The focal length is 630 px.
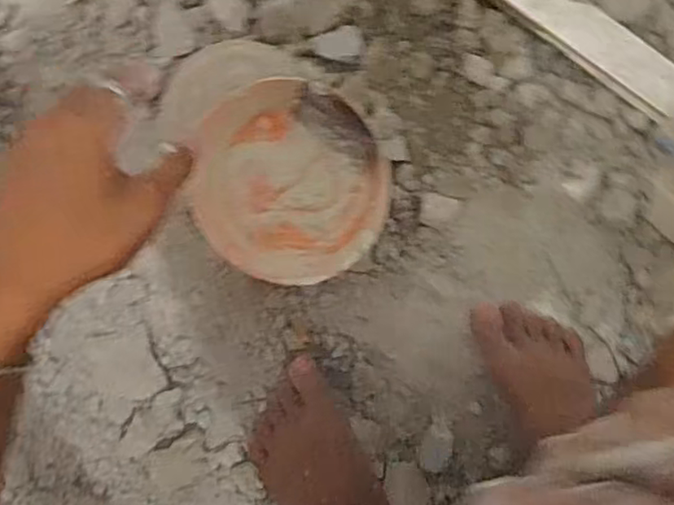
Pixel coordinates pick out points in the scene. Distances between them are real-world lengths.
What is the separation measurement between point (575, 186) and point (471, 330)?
0.184 metres

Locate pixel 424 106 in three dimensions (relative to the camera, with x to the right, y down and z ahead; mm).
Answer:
(86, -144, 603)

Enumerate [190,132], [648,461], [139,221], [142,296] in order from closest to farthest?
1. [648,461]
2. [139,221]
3. [190,132]
4. [142,296]

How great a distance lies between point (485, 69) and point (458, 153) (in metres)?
0.086

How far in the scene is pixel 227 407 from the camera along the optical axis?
2.164ft

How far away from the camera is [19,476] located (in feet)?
2.217

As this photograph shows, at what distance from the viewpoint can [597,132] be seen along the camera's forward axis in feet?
1.948

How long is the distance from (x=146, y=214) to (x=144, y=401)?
354mm

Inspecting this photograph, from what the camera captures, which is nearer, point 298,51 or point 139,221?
point 139,221

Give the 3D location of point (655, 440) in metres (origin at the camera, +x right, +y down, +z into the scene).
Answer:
(0.101, 0.060, 0.188)

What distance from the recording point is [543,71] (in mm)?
589

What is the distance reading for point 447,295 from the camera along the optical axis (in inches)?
25.31

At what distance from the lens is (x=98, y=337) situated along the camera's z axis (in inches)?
25.64

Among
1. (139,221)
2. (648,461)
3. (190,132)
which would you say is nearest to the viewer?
(648,461)

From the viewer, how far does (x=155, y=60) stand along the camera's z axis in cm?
61.6

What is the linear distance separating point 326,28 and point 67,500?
1.719 ft

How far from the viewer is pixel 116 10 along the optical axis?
0.628 m

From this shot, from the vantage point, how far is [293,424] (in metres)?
0.652

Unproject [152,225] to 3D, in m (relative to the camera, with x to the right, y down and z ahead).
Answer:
(-0.097, -0.015, 0.362)

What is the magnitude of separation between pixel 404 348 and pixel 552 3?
14.61 inches

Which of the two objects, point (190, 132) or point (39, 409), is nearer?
point (190, 132)

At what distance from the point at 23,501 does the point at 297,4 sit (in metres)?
0.547

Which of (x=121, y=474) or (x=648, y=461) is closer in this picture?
(x=648, y=461)
